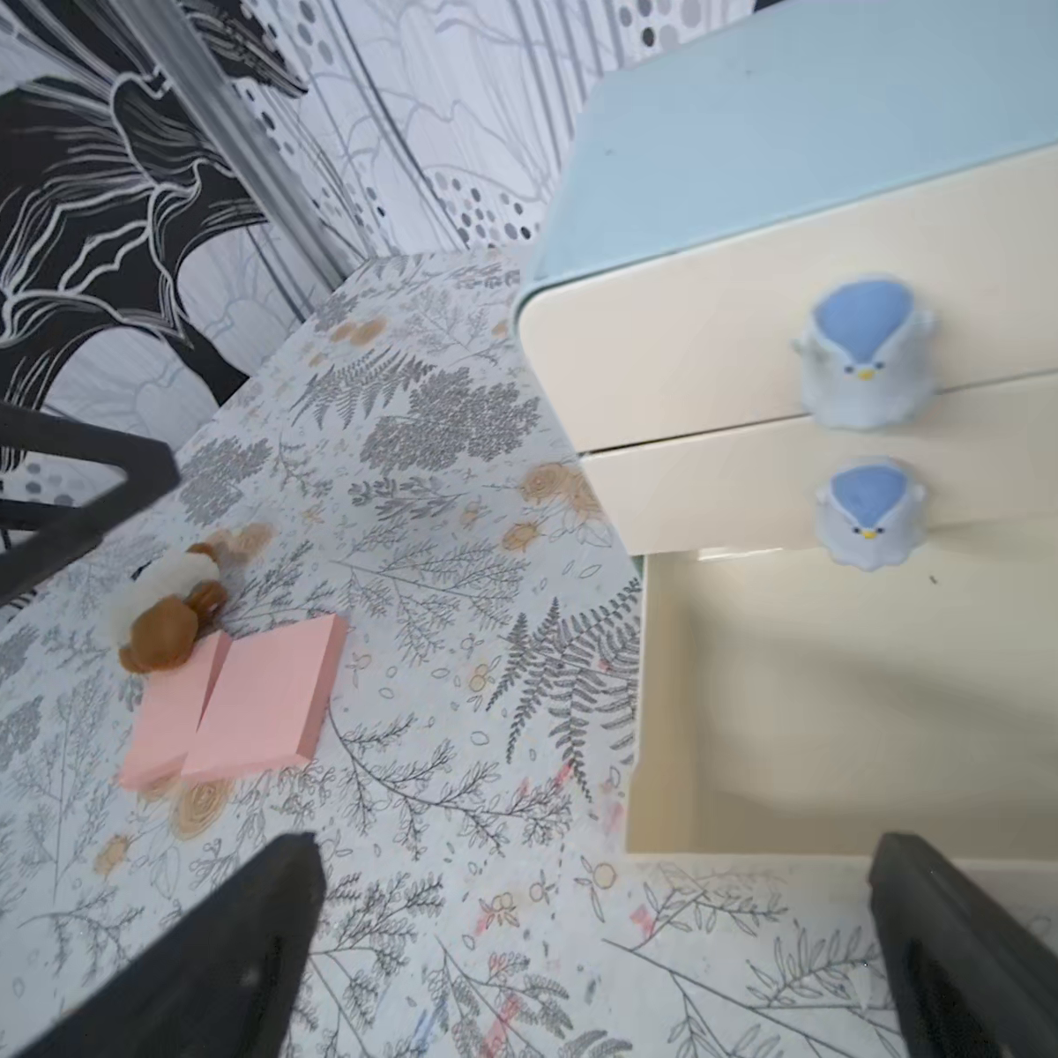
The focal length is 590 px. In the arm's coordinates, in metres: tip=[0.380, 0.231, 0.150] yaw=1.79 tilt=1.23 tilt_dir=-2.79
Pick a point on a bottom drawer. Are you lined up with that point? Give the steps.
Bottom drawer: pixel (949, 698)
Going straight down, the gripper lands at: (740, 992)
Offset right in the image ≈ 0.088 m
Offset up in the image ≈ 0.077 m
Image right, in the arm's axes = (cos(yaw), sin(yaw)) = (cos(1.79), sin(1.79)) = (-0.217, 0.976)
Image up, in the arm's axes = (-sin(yaw), cos(yaw)) = (-0.976, -0.217)
Move = offset right * image right + offset up * image up = 0.088 * (-0.217, 0.976) + 0.077 * (-0.976, -0.217) = (-0.094, 0.069) m
Goal = tip + move = (0.380, 0.231) + (-0.094, 0.069) = (0.286, 0.300) m
Distance to move = sqrt((-0.094)^2 + 0.069^2) = 0.117 m
Lined up (within 0.02 m)? 0.117 >= 0.02, so no
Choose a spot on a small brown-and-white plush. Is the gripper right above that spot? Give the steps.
Small brown-and-white plush: pixel (169, 614)
Going straight down, the gripper lands at: (740, 992)
Offset right in the image ≈ -0.325 m
Offset up in the image ≈ 0.187 m
Image right, in the arm's axes = (cos(yaw), sin(yaw)) = (cos(1.79), sin(1.79)) = (-0.217, 0.976)
Image up, in the arm's axes = (-sin(yaw), cos(yaw)) = (-0.976, -0.217)
Move = offset right * image right + offset up * image up = -0.325 * (-0.217, 0.976) + 0.187 * (-0.976, -0.217) = (-0.112, -0.358) m
Goal = tip + move = (0.380, 0.231) + (-0.112, -0.358) = (0.268, -0.127) m
Distance to move = sqrt((-0.112)^2 + (-0.358)^2) = 0.375 m
Lined up (within 0.02 m)? 0.375 >= 0.02, so no
